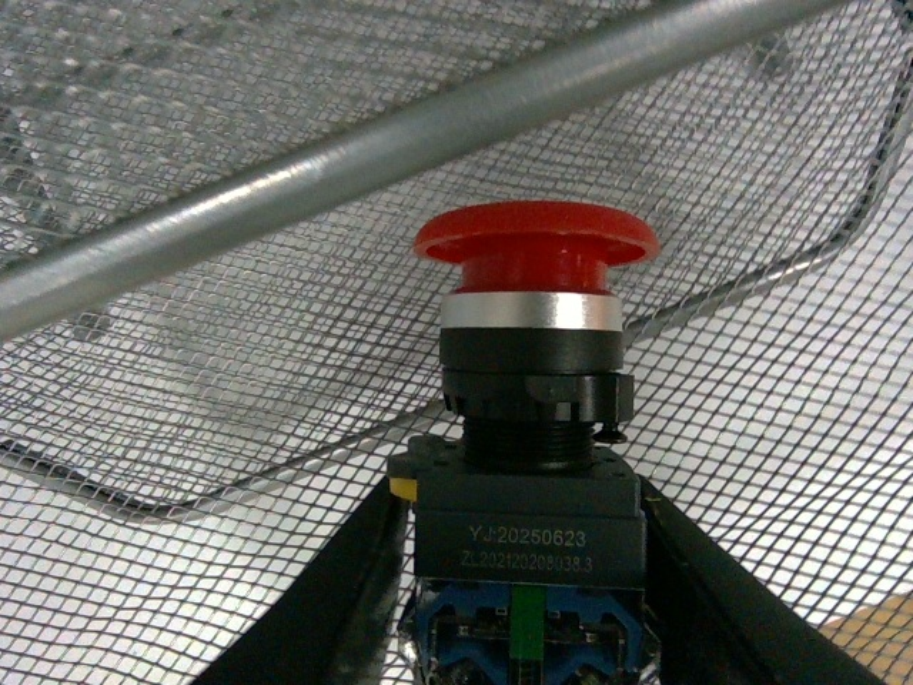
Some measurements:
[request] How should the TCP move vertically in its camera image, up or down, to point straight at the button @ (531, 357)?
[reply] up
